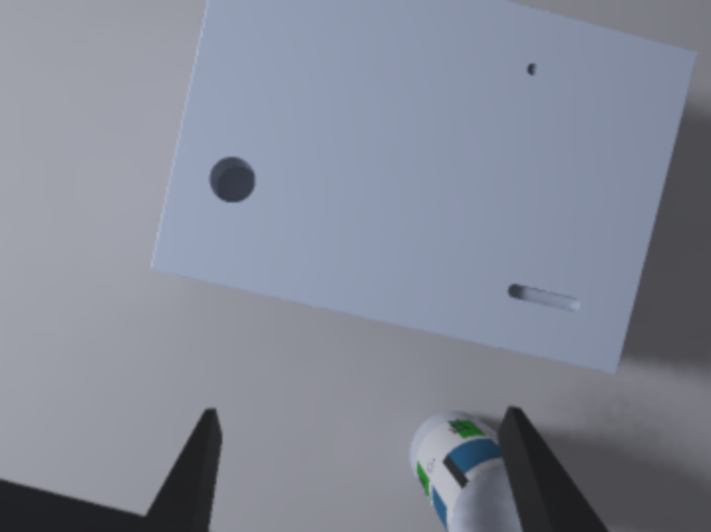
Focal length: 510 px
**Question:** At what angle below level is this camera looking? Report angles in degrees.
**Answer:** 84°

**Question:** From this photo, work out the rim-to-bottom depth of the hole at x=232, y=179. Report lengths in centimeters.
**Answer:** 2 cm

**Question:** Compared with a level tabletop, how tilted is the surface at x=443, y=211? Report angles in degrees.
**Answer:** 0°

